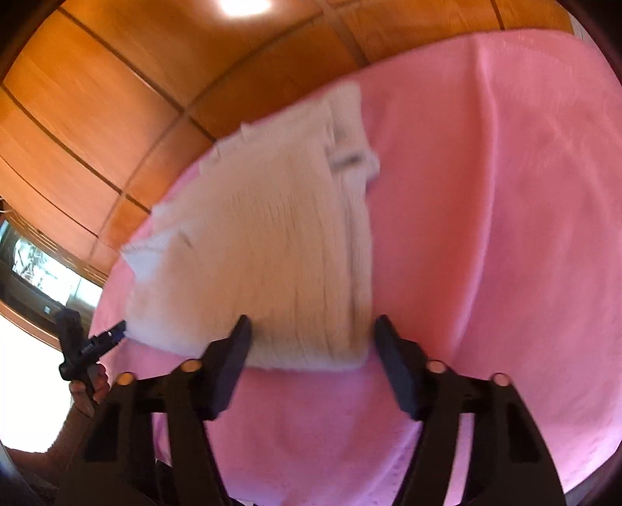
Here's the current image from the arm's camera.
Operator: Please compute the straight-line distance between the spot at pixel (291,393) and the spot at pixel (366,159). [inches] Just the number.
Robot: 6.9
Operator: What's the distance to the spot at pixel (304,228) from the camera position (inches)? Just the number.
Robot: 6.3
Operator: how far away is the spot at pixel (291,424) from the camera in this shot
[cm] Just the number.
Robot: 11.7
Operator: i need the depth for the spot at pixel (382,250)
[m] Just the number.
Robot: 0.139
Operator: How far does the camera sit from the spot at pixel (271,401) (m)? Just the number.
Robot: 0.131
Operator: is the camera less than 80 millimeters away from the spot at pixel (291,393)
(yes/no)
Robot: no
